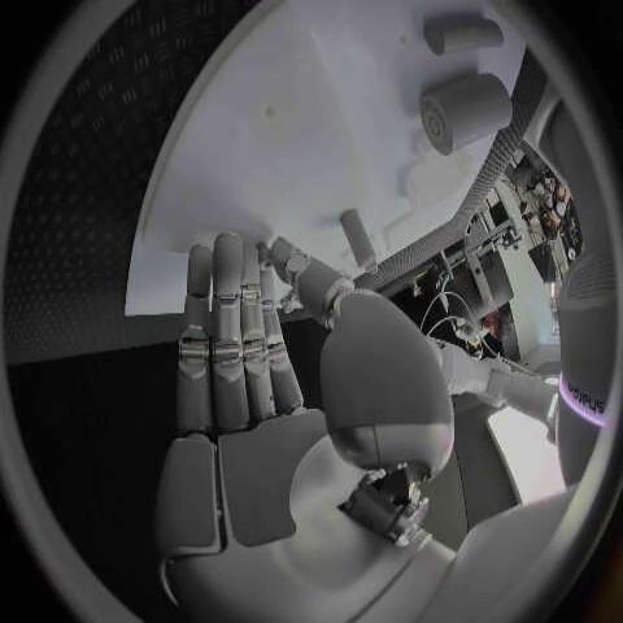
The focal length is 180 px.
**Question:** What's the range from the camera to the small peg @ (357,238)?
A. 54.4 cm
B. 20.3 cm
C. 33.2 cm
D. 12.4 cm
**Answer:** D

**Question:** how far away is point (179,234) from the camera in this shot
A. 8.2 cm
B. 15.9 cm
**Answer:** A

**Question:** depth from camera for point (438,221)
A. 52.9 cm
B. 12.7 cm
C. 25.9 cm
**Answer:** C

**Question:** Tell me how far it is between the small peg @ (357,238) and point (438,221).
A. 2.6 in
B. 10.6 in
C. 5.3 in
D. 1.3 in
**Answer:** B

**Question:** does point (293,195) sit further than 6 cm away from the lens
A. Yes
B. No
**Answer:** A

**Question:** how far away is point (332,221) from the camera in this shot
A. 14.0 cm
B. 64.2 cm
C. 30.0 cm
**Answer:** A

